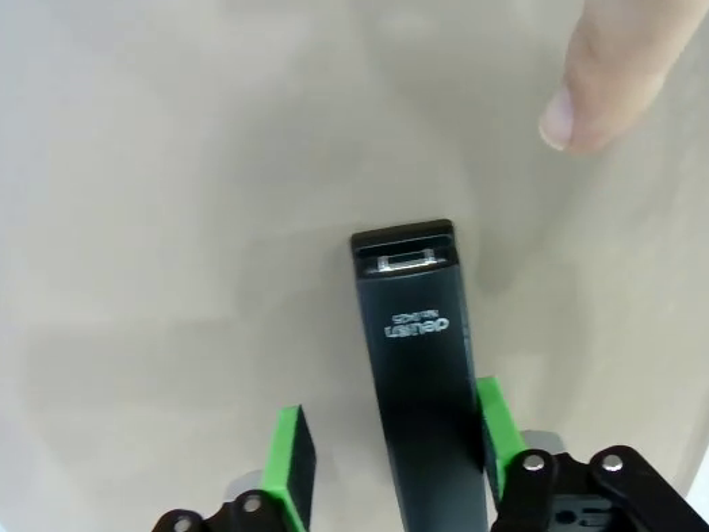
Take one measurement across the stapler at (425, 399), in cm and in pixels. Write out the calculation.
Actual span ≈ 2.8 cm
Opposite edges: (379, 406), (477, 392)
Span in pixels = √((477 - 379)² + (406 - 392)²) = 99 px
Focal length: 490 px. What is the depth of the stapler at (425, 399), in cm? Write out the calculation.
Distance = focal length × actual span / span in pixels = 490 × 2.8 / 99 = 13.9 cm
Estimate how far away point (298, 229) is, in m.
0.142
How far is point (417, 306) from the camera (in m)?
0.131
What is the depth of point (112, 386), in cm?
15.7
